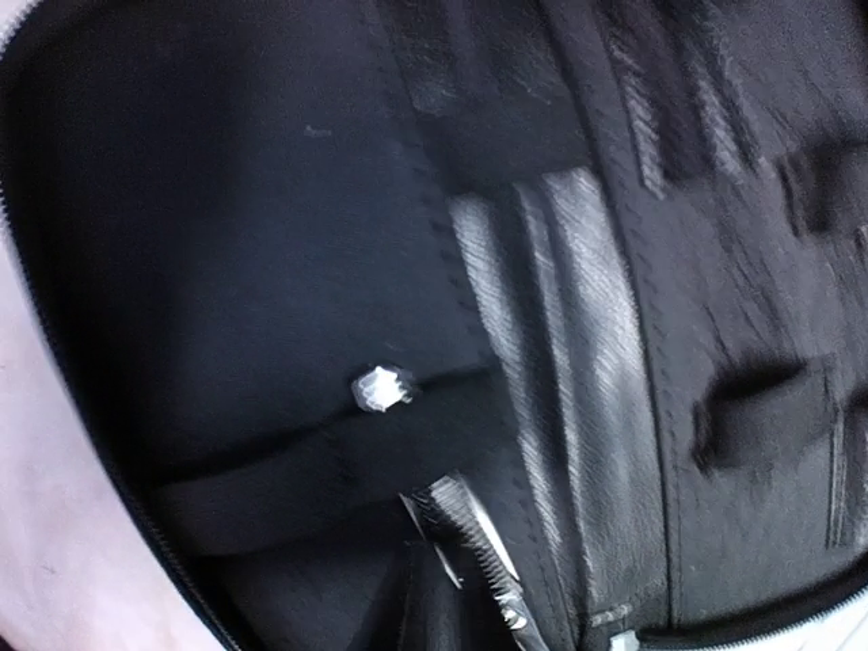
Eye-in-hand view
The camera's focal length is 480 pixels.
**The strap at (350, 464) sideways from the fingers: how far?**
Left by 2.0 cm

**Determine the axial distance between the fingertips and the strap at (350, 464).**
1.5 cm

